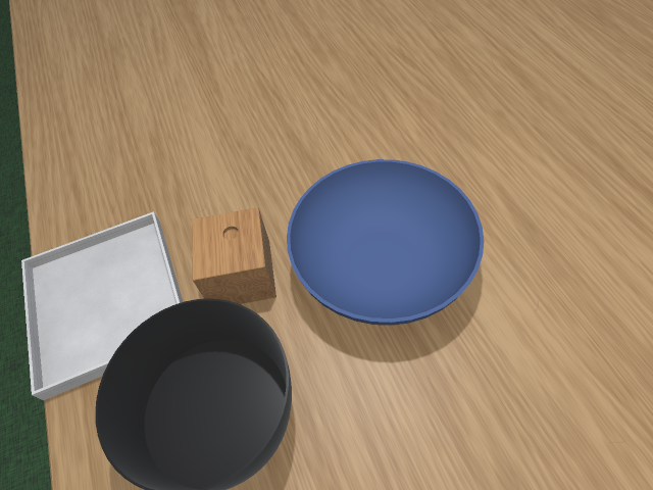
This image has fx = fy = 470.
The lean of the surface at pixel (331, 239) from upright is 59°.
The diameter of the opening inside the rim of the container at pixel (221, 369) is 13 cm.
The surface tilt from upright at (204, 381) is 90°.
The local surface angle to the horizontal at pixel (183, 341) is 80°.
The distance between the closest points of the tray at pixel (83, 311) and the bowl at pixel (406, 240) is 10 cm.
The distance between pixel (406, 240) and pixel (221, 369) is 20 cm.
